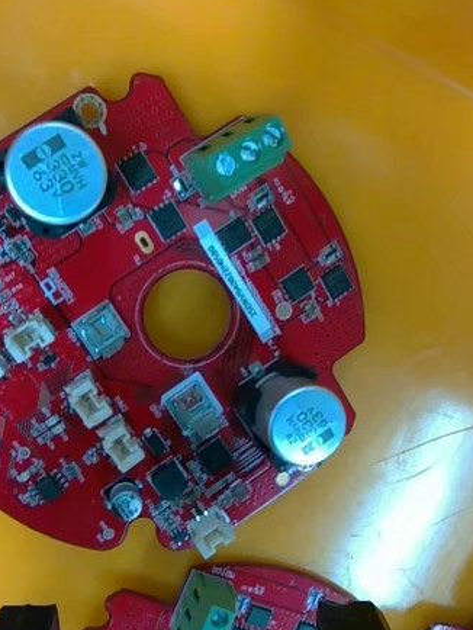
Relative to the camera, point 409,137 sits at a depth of twelve centimetres.
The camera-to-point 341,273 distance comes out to twelve centimetres.
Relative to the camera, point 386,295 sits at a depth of thirteen centimetres.
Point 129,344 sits eleven centimetres from the camera.
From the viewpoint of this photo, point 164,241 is eleven centimetres away.
